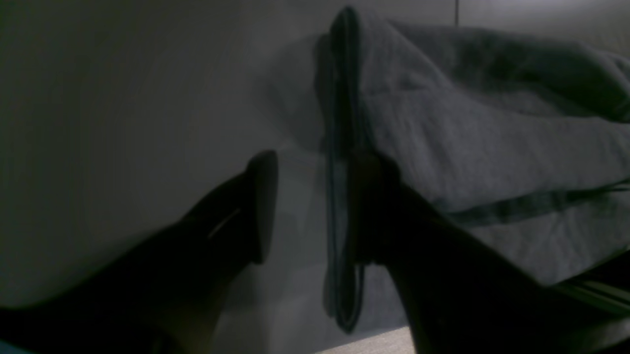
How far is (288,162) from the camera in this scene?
148 millimetres

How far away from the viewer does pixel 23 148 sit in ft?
0.37

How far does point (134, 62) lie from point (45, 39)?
3.4 centimetres

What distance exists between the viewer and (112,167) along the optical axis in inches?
4.94

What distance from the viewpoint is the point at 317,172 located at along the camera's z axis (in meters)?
0.15

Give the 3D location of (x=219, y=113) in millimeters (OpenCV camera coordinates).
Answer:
(-52, -34, 138)

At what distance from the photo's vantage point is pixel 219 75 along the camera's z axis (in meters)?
0.14

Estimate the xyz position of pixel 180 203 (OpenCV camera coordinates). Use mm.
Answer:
(-71, 12, 135)

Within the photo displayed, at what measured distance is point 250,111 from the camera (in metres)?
0.14

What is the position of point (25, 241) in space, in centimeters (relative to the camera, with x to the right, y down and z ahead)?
(-13.1, 2.7, 11.6)

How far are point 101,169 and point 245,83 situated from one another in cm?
7.9

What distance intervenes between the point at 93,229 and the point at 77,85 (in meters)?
0.07

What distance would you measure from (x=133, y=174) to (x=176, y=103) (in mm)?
40

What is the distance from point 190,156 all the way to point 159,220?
0.04m

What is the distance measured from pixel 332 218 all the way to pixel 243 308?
0.227 feet

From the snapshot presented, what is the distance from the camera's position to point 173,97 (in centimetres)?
13.1

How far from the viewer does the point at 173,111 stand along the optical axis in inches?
5.17

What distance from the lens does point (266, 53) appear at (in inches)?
5.57
